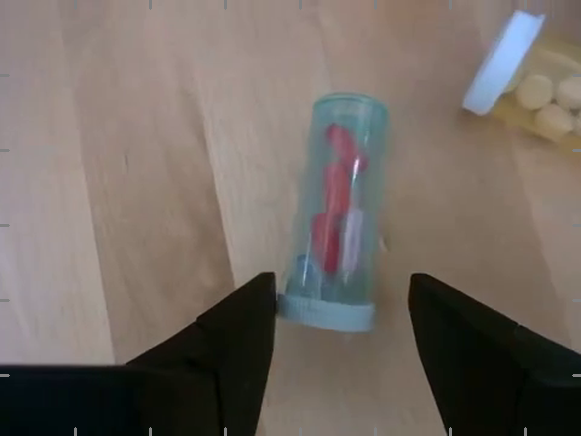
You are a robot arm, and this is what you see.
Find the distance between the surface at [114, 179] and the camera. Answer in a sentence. The distance between the lens and the surface at [114, 179] is 147 mm.
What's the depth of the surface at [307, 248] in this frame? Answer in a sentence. The z-distance from the camera to the surface at [307, 248] is 118 mm.
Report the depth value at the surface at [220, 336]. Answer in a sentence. The camera depth at the surface at [220, 336] is 68 mm.
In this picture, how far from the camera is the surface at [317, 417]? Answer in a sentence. The surface at [317, 417] has a depth from the camera of 122 mm.
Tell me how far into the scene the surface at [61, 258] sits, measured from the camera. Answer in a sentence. The distance from the camera to the surface at [61, 258] is 147 mm.
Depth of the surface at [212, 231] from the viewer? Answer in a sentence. The camera is separated from the surface at [212, 231] by 137 mm.
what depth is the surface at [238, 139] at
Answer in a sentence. In this image, the depth of the surface at [238, 139] is roughly 139 mm.
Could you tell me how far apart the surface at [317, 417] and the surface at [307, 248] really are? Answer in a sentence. Going straight from the surface at [317, 417] to the surface at [307, 248] covers 54 mm.
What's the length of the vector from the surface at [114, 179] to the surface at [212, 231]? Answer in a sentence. A string stretched from the surface at [114, 179] to the surface at [212, 231] would measure 44 mm.
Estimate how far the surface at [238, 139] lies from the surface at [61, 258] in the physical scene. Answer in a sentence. The surface at [61, 258] and the surface at [238, 139] sit about 79 mm from each other.
